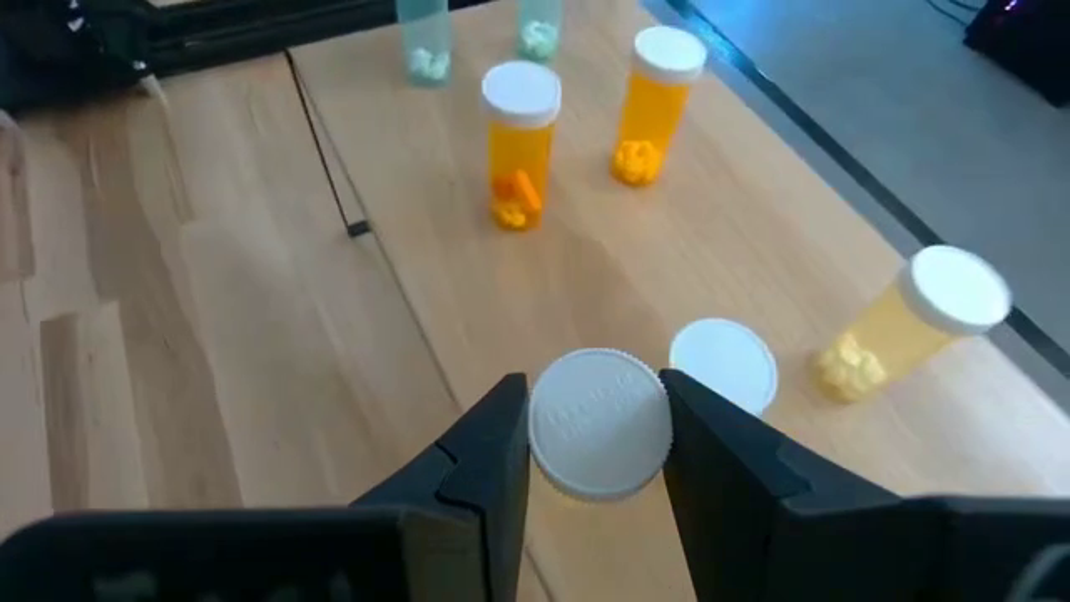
Which is further off, the white cap near (599, 420) or the white-capped yellow bottle near (945, 301)?
(A) the white-capped yellow bottle
(B) the white cap
A

How long is the white-capped yellow bottle near (945, 301) at its longest point?
(A) 0.064 meters
(B) 0.111 meters
(C) 0.037 meters
A

The white cap near (599, 420) from the white-capped yellow bottle near (945, 301), distance?
(A) 0.112 meters
(B) 0.062 meters
(C) 0.206 meters
A

